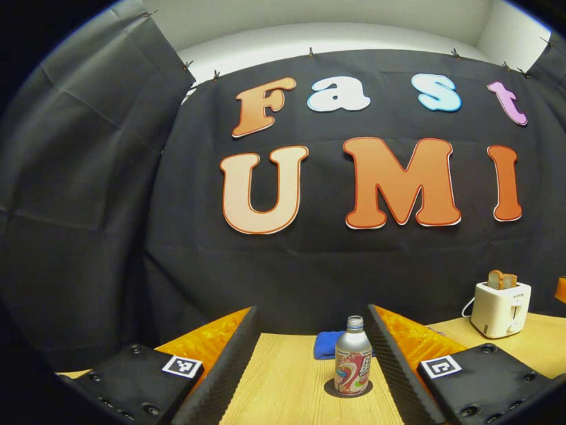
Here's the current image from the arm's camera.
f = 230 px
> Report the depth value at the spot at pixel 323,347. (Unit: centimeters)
45.2
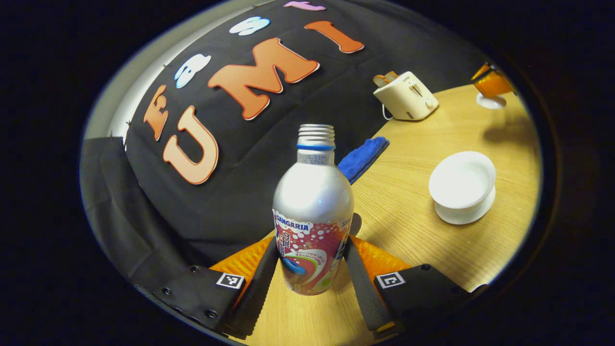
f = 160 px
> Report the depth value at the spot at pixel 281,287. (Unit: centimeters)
24.4
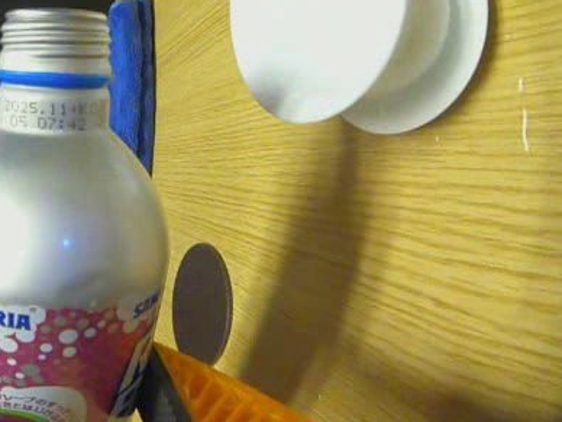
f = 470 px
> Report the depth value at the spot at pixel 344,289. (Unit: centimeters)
18.8
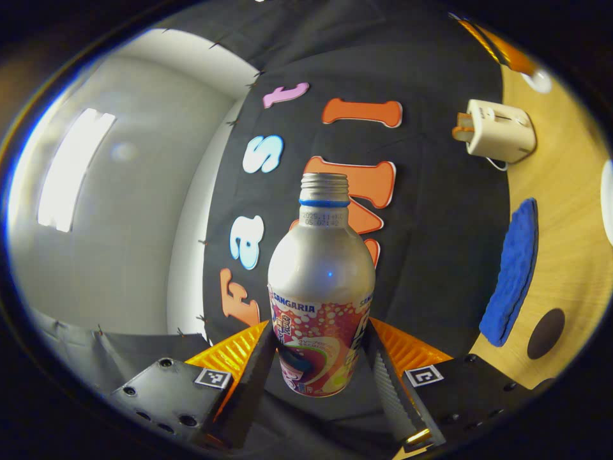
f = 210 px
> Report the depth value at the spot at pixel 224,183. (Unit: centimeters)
95.9
